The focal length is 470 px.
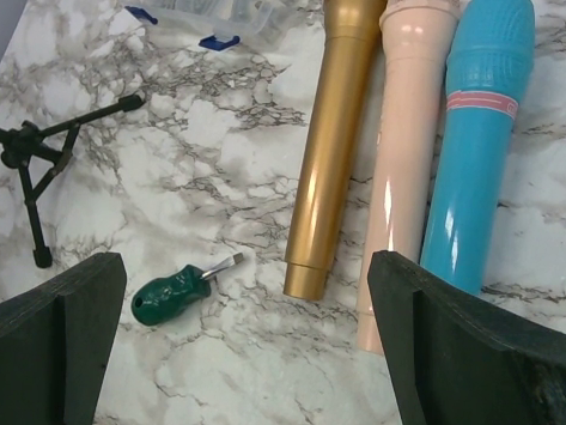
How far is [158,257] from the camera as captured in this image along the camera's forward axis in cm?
39.7

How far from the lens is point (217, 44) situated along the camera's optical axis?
1.231ft

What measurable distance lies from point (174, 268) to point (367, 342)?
0.18 meters

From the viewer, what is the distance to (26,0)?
2.300 feet

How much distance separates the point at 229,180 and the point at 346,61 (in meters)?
0.13

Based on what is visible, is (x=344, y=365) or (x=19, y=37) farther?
(x=19, y=37)

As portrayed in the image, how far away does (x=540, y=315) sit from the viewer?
0.25m

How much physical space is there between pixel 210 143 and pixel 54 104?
0.27m

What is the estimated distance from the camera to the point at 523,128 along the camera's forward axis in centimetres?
27.4

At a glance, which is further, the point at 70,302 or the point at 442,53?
the point at 442,53

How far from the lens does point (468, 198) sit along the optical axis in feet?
0.81

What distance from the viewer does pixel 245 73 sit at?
1.305ft

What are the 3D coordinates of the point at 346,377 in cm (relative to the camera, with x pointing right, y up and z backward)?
(3.9, -10.1, -29.1)

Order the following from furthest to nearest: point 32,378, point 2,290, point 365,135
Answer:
point 2,290
point 365,135
point 32,378

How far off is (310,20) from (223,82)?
9.1cm

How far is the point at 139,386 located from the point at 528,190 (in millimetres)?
312

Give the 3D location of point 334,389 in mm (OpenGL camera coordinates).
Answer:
(32, -109, -293)

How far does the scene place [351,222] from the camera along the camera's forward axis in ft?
1.03

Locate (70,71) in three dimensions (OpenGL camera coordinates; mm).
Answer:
(-257, 170, -550)

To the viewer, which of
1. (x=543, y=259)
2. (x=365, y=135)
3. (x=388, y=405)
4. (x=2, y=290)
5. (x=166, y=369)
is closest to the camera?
(x=543, y=259)

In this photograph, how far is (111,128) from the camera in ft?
1.57

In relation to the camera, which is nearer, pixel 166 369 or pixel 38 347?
pixel 38 347

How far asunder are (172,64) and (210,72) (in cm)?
5.5
